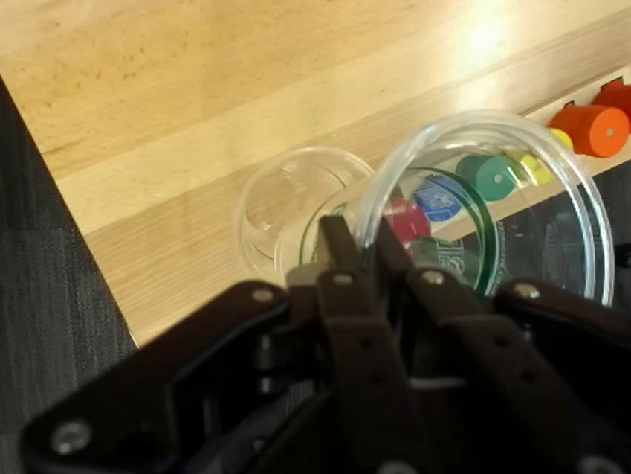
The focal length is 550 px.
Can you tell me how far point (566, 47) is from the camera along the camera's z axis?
451mm

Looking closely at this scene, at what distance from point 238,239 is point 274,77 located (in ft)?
0.399

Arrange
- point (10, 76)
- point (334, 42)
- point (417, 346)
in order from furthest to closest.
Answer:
point (334, 42)
point (10, 76)
point (417, 346)

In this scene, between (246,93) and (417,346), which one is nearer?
(417,346)

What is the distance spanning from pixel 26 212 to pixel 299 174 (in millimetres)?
924

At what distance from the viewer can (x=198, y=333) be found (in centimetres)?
10.2

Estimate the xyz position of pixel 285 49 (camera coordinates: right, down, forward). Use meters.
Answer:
(-0.022, -0.134, 0.390)

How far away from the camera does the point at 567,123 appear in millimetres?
434

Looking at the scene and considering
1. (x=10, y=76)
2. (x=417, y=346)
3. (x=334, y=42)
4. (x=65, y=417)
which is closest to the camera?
(x=65, y=417)

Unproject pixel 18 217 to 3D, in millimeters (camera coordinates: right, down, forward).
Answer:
(-628, -41, 1109)

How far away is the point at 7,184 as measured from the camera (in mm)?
1091

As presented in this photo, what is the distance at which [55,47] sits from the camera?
1.147 feet

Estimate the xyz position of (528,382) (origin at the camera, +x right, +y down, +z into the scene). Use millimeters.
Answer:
(33, 23, 87)

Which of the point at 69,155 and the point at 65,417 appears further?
the point at 69,155

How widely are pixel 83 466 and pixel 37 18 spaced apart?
357 mm

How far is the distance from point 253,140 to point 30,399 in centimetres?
107.0

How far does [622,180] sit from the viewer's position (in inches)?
62.55

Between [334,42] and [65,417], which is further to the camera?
[334,42]

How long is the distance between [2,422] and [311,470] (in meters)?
1.346

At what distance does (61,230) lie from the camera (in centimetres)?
114.0

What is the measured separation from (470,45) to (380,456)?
41.3 centimetres

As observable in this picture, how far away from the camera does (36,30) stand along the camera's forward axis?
0.345 metres

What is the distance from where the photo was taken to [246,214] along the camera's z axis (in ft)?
1.328
